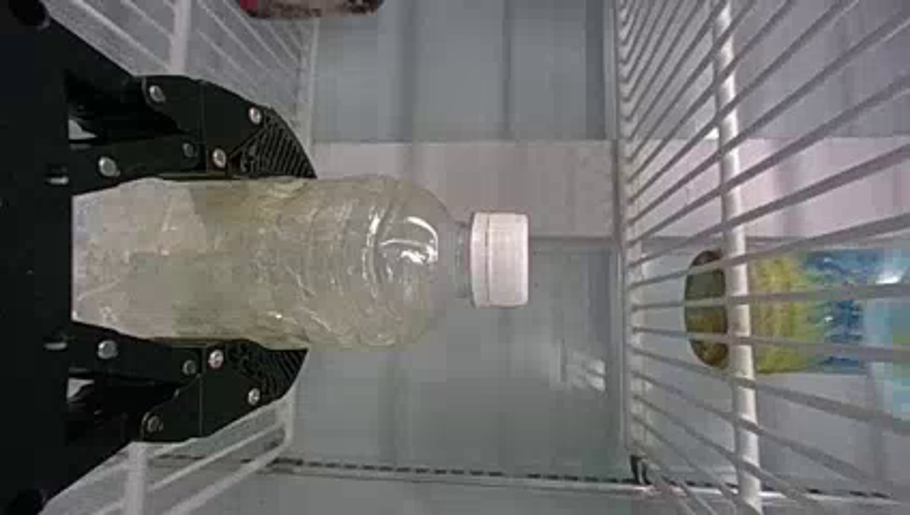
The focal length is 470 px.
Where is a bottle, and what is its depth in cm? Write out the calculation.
Position in the image: (363, 265)
Edge pixels: (300, 179), (300, 346)
Span in the image = 346 - 179 = 167 px
True span ~ 5.4 cm
Depth = focal length * true span / span in the image = 470 * 5.4 / 167 = 15.2 cm
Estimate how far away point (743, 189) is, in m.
0.376
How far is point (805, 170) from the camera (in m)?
0.374
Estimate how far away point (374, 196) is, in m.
0.149
